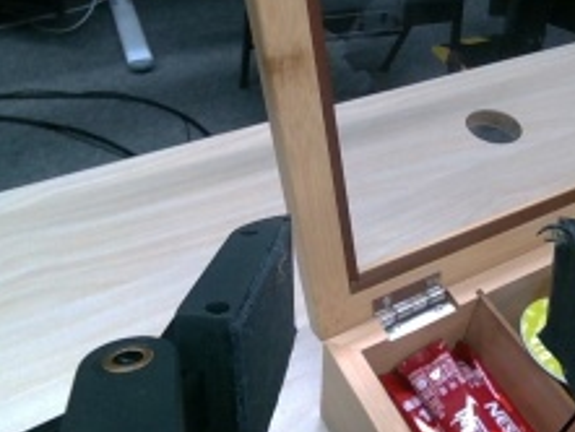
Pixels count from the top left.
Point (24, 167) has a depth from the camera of 1410 mm.
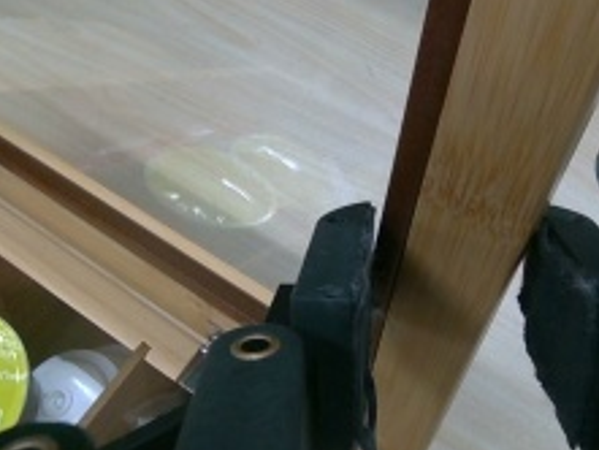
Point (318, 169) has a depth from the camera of 277 mm.
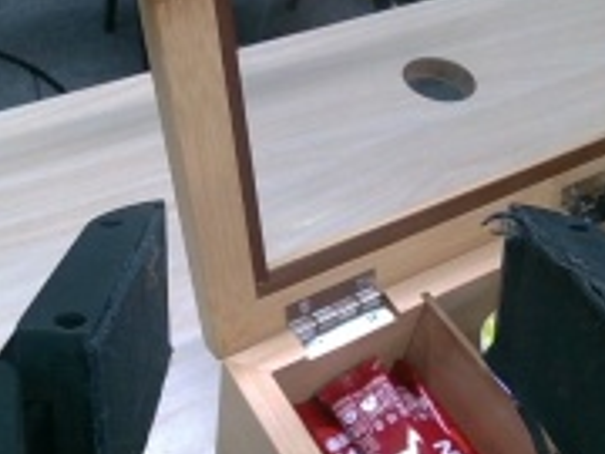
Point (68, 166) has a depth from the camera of 402 mm.
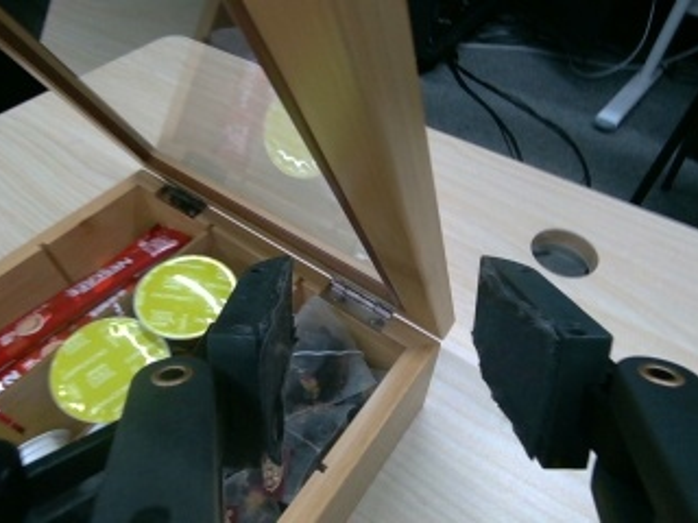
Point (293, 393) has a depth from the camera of 225 mm.
